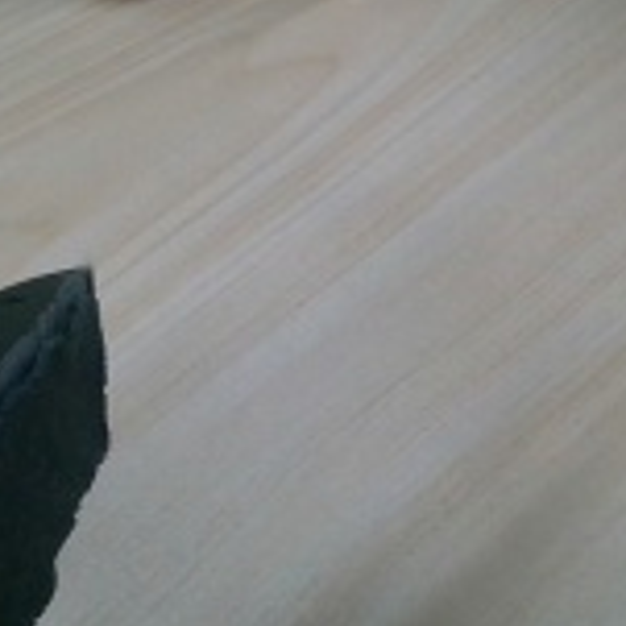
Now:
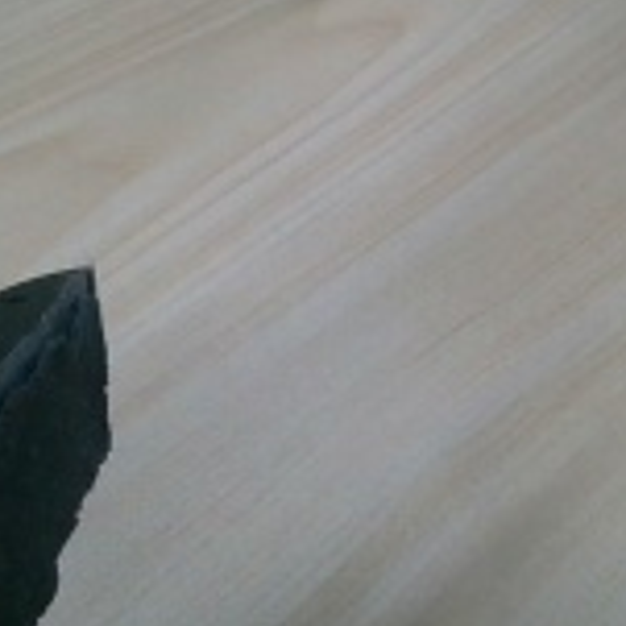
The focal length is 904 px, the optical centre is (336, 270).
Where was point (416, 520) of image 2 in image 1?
[351, 597]
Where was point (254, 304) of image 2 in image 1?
[182, 368]
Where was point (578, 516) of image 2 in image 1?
[521, 585]
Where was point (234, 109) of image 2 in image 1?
[162, 158]
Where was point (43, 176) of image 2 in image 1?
out of view
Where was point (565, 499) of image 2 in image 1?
[508, 567]
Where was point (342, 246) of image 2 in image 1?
[274, 301]
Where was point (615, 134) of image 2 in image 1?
[560, 168]
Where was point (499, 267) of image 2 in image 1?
[439, 316]
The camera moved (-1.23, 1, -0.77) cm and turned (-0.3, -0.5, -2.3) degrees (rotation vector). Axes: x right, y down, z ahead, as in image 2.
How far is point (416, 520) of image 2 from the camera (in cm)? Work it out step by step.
In image 1: (351, 597)
Lens distortion: small
Without the rotation = (351, 597) rotated by (0.3, 0.5, 2.3) degrees = (346, 592)
Shift in y = 592 - 520 = 72 px
Pixels from centre = 592 - 270 = 322 px
Depth = (focal length × move down - pixels from centre × move ahead) / shift = (904 × 1 - 322 × (-0.77)) / 72 = (904 - (-247.94)) / 72 = 1151.94 / 72 = 16.0 cm
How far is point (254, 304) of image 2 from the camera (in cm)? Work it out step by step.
In image 1: (182, 368)
Lens distortion: small
Without the rotation = (182, 368) rotated by (0.3, 0.5, 2.3) degrees = (186, 357)
Shift in x = 186 - 254 = -68 px
Pixels from centre = 186 - 336 = -150 px
Depth = (focal length × move right - pixels from centre × move ahead) / shift = (904 × (-1.23) - (-150) × (-0.77)) / (-68) = (-1111.92 - 115.5) / (-68) = -1227.42 / (-68) = 18.1 cm
